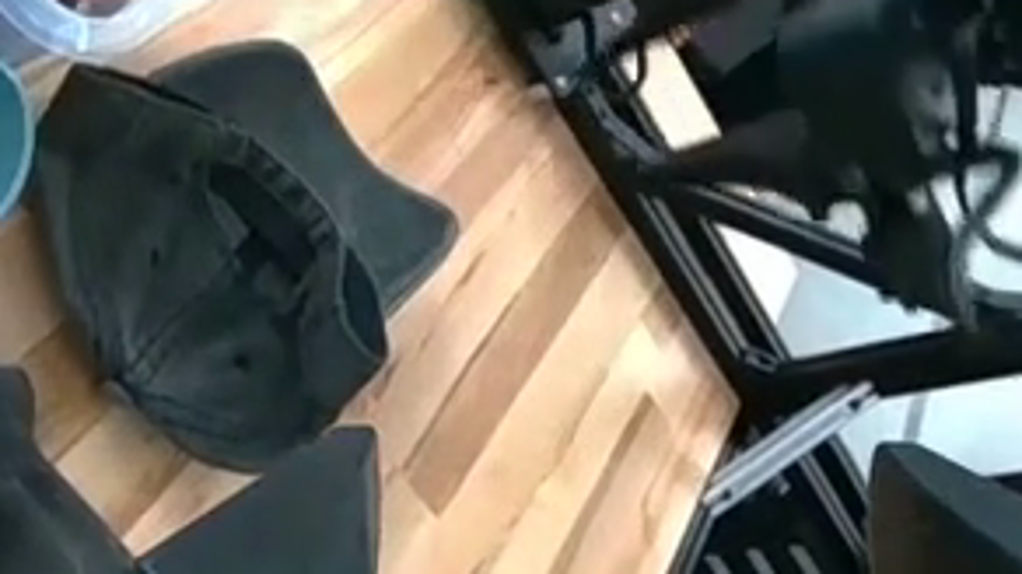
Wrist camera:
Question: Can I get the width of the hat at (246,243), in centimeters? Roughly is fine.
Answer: 18

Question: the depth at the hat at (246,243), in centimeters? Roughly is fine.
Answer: 58

